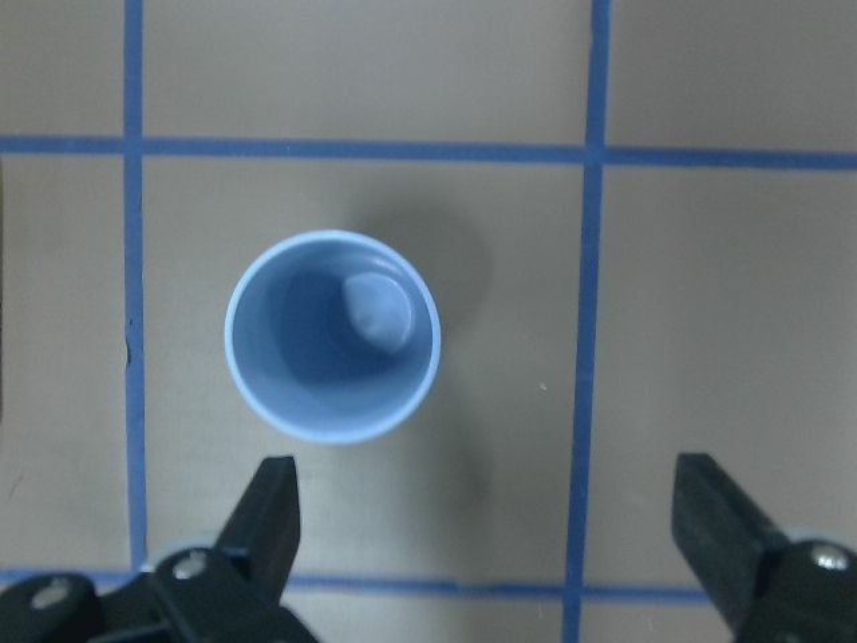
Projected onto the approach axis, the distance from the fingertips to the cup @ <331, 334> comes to 17 cm.
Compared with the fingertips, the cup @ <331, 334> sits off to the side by 7 cm left.
